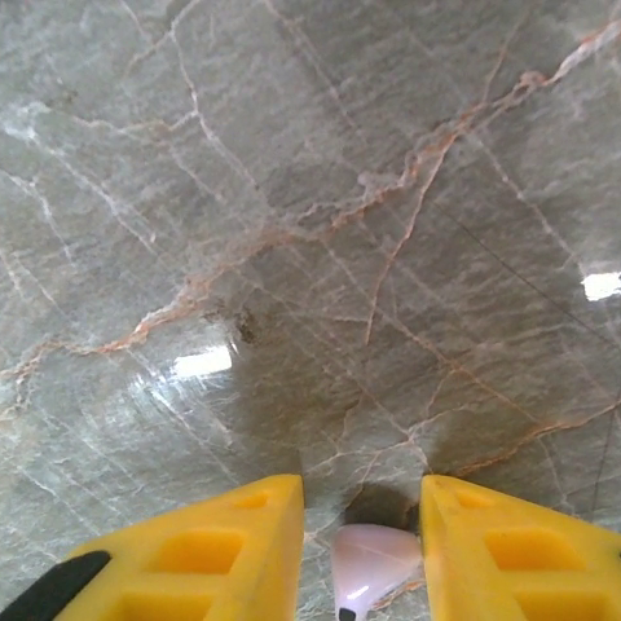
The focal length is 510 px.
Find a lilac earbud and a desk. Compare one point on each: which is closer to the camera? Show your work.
Lilac earbud: pixel (374, 558), depth ≈ 8.8 cm
Desk: pixel (331, 196), depth ≈ 6.7 cm
Comparison: 6.7 < 8.8
Answer: desk
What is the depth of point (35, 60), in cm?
6.3
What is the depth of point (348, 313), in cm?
7.5
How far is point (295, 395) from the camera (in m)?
0.08
